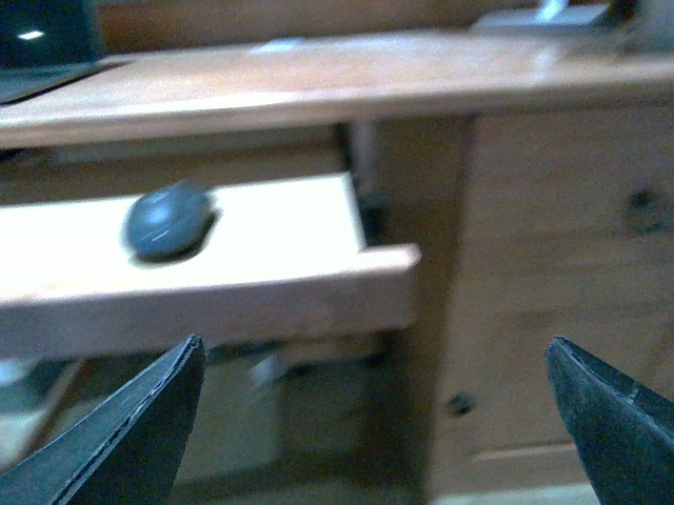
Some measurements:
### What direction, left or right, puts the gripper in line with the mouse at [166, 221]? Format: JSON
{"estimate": "left"}

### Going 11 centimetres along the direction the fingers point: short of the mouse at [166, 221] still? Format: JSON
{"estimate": true}

